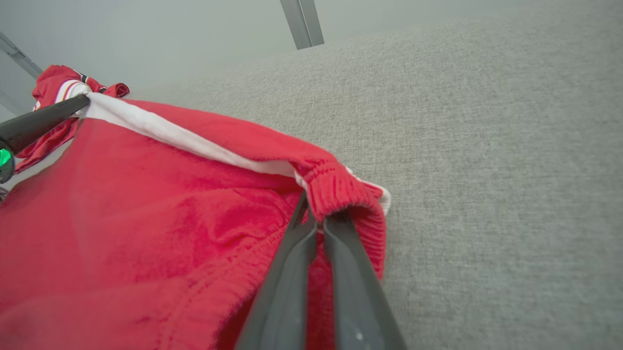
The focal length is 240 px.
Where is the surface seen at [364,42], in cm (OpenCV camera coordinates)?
(5.3, -13.3, 23.7)

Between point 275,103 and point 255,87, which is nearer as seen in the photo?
point 275,103

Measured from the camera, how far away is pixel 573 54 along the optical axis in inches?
5.65

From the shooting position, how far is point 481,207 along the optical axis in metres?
0.101

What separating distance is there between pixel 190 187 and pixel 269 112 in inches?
3.41

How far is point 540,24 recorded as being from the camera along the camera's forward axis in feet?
0.579

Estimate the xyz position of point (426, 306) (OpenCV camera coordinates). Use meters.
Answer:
(0.042, 0.047, 0.086)

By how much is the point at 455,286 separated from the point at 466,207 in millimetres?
34

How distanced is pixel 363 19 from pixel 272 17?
0.679ft

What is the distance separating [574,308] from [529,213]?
0.116 ft

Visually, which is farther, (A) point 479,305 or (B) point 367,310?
(A) point 479,305

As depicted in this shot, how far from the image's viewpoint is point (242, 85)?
0.823 ft

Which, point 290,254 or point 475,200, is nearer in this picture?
point 290,254

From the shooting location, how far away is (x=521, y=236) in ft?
0.296

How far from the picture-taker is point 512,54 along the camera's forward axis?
0.160 meters

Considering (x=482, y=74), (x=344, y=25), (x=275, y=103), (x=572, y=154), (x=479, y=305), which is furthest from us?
(x=344, y=25)

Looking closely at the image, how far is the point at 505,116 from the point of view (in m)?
0.127

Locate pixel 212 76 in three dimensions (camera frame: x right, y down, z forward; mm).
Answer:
(-126, -126, 303)

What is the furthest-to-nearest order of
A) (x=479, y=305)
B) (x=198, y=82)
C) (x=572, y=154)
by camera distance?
1. (x=198, y=82)
2. (x=572, y=154)
3. (x=479, y=305)

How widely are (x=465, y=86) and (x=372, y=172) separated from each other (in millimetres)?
88

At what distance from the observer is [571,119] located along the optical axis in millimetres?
114

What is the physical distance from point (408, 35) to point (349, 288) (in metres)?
0.239

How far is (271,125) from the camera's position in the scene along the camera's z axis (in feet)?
0.598
